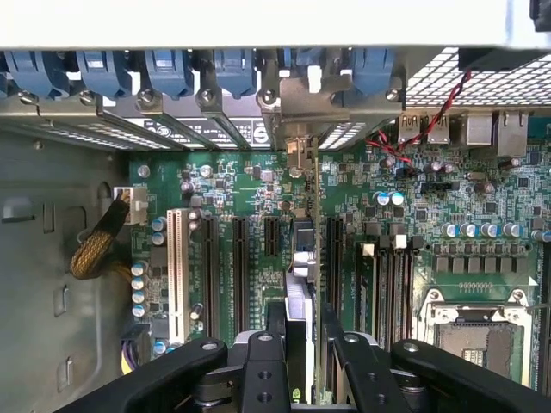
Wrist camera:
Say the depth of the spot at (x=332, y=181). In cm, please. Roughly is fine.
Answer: about 22 cm
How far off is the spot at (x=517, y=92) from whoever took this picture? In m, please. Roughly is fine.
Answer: about 0.16 m
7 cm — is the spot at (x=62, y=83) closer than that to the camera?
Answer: no
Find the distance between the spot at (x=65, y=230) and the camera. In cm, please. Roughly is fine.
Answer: about 17 cm
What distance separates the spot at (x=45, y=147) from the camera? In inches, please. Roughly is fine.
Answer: about 6 in
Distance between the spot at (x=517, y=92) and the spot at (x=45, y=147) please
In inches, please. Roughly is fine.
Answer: about 9 in
